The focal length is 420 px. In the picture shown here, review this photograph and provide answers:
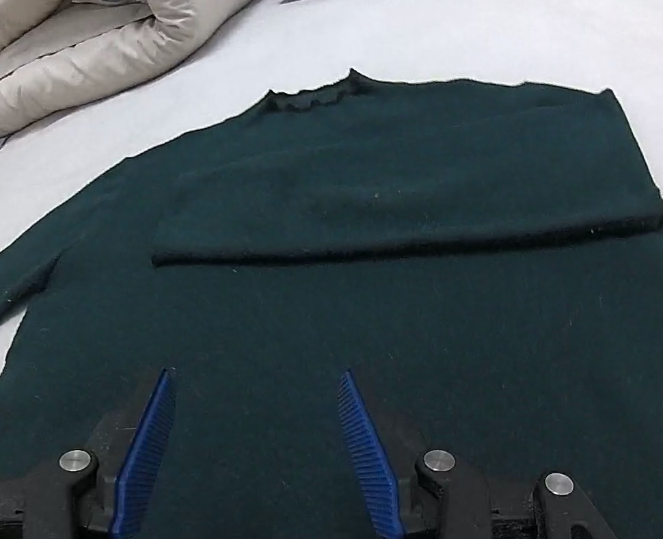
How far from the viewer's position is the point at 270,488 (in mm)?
161

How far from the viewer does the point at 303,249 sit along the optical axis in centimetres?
24.9

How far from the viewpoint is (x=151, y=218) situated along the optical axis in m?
0.31

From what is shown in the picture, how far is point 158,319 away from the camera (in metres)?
0.24

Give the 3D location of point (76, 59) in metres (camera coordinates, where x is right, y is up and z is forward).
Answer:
(-0.429, 0.376, 0.580)

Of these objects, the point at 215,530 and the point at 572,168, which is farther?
the point at 572,168

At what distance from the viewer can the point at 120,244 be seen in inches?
11.87

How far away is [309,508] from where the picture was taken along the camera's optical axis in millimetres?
152

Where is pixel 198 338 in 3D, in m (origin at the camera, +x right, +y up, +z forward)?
(-0.072, -0.038, 0.224)

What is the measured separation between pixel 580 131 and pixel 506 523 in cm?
28.2

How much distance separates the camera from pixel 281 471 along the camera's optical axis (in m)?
0.17

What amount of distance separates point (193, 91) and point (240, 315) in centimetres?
40.2

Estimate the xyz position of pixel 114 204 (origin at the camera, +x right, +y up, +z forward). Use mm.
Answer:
(-195, 61, 347)

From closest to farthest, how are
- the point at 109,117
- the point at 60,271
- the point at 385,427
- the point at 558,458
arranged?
the point at 385,427 < the point at 558,458 < the point at 60,271 < the point at 109,117

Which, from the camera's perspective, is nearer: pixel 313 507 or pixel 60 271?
pixel 313 507

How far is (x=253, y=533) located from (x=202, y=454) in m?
0.05

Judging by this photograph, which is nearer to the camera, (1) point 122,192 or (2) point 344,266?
(2) point 344,266

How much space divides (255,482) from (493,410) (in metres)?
0.10

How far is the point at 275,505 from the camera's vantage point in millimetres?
155

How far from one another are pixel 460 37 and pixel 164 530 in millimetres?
525

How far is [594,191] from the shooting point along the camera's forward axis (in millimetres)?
220

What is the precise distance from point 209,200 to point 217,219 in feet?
0.09

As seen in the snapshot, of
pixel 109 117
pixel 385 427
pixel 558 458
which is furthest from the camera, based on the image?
pixel 109 117
